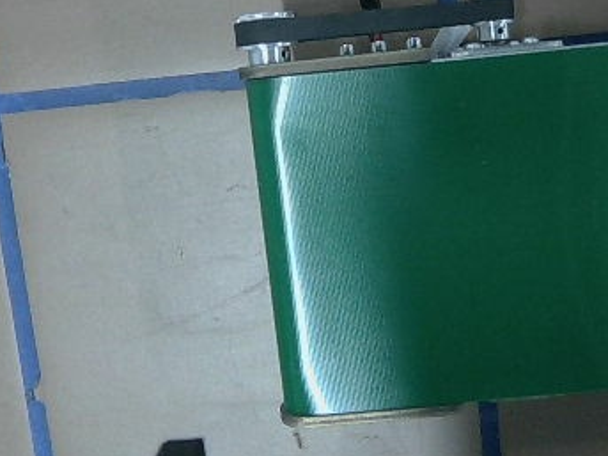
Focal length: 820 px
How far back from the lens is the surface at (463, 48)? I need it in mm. 338 millimetres
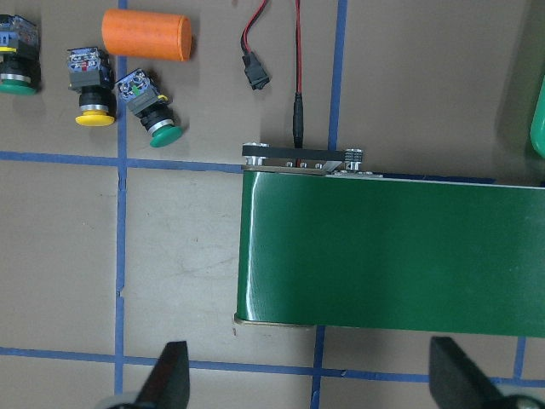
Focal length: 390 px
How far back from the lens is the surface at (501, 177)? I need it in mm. 446 millimetres
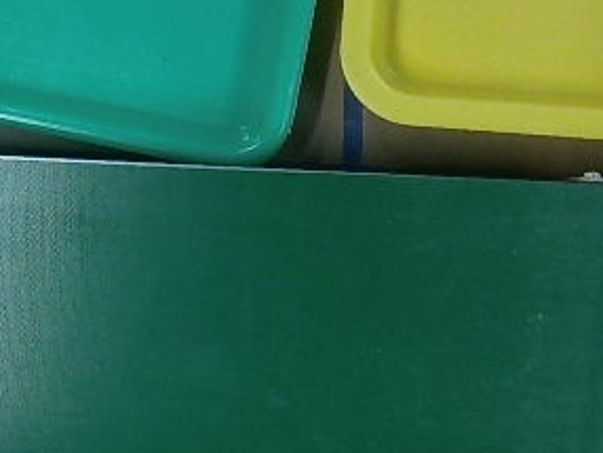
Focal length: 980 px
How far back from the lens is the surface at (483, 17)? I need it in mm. 508 millimetres
